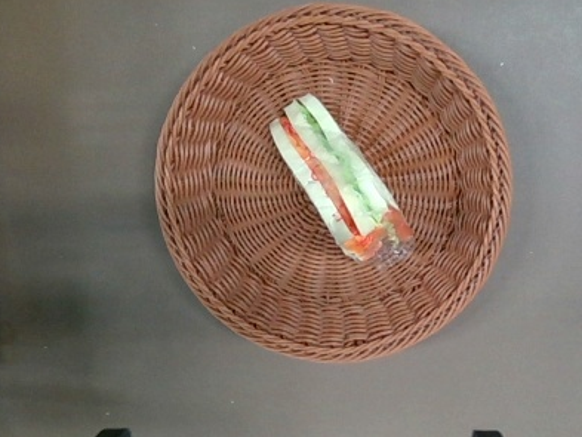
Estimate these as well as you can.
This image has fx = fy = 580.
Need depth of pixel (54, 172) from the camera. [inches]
Roughly 22.5 in

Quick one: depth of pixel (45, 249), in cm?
Roughly 58.9 cm

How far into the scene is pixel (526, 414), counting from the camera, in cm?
Roughly 53.4 cm

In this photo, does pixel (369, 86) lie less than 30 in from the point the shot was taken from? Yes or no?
Yes

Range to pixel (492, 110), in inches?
Roughly 17.1 in

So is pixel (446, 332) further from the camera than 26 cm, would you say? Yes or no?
Yes

